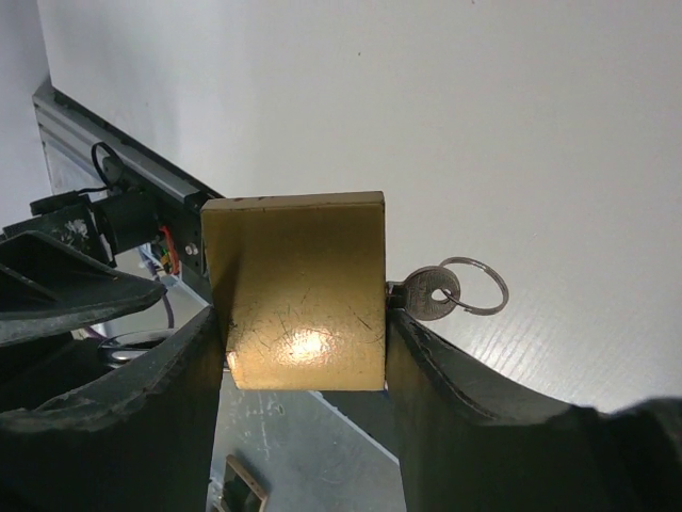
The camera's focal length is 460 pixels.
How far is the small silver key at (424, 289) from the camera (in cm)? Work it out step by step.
True span ≈ 1.7 cm
Opposite edges: (415, 271), (439, 318)
Apparent span = √((439 - 415)² + (318 - 271)²) = 53 px
Distance from the camera = focal length × true span / apparent span = 460 × 1.7 / 53 = 14.8 cm
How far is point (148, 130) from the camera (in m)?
0.49
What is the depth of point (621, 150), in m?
0.21
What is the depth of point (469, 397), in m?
0.07
